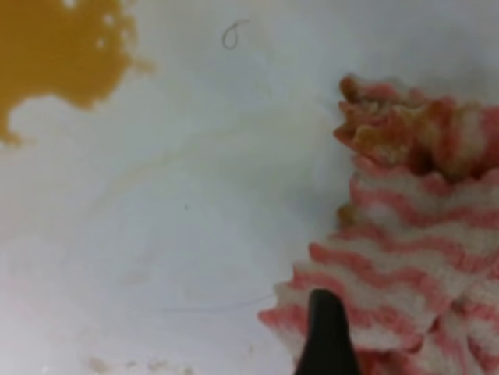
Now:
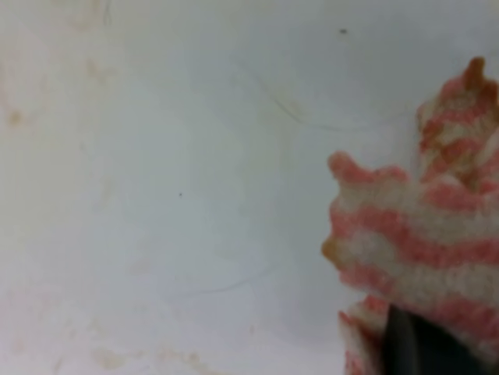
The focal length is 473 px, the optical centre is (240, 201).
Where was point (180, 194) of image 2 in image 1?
[185, 209]
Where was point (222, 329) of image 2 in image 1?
[219, 347]
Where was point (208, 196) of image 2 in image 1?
[216, 214]
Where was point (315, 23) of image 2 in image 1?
[358, 32]
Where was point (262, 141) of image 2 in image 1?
[281, 160]
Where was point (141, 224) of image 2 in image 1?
[140, 236]
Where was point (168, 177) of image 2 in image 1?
[173, 189]
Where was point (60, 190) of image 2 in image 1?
[50, 192]
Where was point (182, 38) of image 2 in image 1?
[202, 32]
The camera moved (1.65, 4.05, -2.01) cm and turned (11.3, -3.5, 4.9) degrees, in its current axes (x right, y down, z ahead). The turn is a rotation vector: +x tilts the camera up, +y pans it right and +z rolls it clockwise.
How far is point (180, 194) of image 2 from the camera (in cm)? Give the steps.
Same point in image 1: (185, 209)
Lens distortion: small
With the camera's turn undone = (185, 209) rotated by (-11.3, 3.5, -4.9) degrees = (218, 307)
Parallax in y = 307 − 194 = 113 px
Pixels from centre = 307 − 201 = 106 px
Depth = (focal length × move down − pixels from centre × move ahead) ÷ parallax = (473 × 4.05 − 106 × (-2.01)) ÷ 113 = (1915.65 − (-213.06)) ÷ 113 = 2128.71 ÷ 113 = 18.8 cm
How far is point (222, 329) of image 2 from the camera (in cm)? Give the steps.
Same point in image 1: (219, 347)
Lens distortion: small
With the camera's turn undone = (219, 347) rotated by (-11.3, 3.5, -4.9) degrees = (265, 457)
Parallax in y = 457 − 329 = 128 px
Pixels from centre = 457 − 201 = 256 px
Depth = (focal length × move down − pixels from centre × move ahead) ÷ parallax = (473 × 4.05 − 256 × (-2.01)) ÷ 128 = (1915.65 − (-514.56)) ÷ 128 = 2430.21 ÷ 128 = 19.0 cm
